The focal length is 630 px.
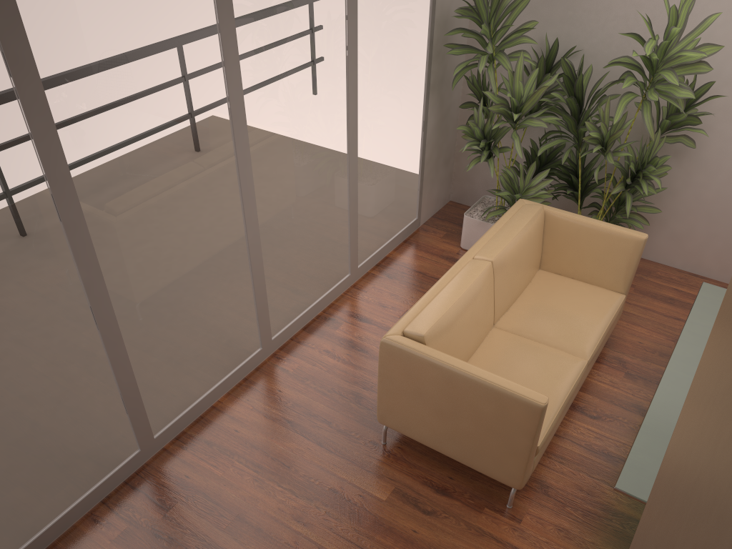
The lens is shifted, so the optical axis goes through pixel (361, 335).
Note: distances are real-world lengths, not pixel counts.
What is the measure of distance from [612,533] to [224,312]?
2403 millimetres

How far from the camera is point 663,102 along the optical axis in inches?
176

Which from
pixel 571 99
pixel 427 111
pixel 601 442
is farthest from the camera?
pixel 427 111

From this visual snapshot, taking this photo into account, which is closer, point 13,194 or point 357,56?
point 13,194

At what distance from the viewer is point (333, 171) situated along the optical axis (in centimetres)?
408

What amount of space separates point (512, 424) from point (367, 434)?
102 cm

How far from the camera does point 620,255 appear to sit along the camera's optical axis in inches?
158

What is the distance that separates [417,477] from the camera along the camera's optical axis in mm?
3477

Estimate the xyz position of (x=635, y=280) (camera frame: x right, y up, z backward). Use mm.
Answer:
(2142, 431, -4924)

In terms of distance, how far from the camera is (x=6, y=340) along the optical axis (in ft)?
8.31

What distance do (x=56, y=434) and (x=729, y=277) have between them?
4.76 m

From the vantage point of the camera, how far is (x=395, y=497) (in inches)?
133

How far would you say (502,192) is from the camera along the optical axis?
15.3 feet

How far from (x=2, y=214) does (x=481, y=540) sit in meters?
2.58

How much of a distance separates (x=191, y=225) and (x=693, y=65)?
120 inches

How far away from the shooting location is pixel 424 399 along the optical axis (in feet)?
10.6

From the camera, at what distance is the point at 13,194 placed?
2338 mm

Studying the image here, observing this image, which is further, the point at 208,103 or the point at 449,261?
the point at 449,261

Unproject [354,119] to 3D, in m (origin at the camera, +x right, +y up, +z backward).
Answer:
(-0.04, 1.39, -4.05)

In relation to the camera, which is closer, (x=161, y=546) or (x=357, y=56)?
(x=161, y=546)

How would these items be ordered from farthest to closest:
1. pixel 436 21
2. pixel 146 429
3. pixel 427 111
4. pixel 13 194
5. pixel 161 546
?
pixel 427 111 → pixel 436 21 → pixel 146 429 → pixel 161 546 → pixel 13 194

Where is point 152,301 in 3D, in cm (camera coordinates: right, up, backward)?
(-104, 17, -314)

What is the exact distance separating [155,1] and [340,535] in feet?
8.38
